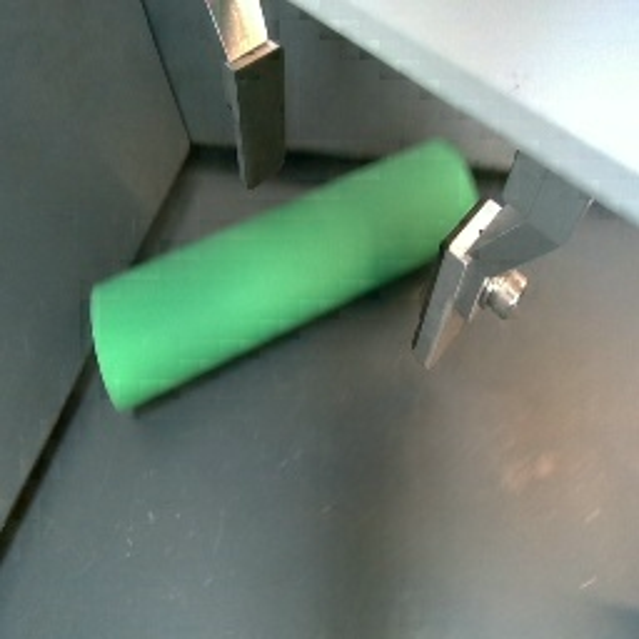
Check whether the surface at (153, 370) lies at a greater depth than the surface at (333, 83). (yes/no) No.
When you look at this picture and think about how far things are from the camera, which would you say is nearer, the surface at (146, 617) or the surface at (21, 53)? The surface at (146, 617), it seems.
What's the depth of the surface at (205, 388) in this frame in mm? It's 154 mm away.
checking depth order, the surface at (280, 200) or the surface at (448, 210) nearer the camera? Looks like the surface at (448, 210).
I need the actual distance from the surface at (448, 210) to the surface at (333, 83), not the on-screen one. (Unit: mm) Around 85 mm.
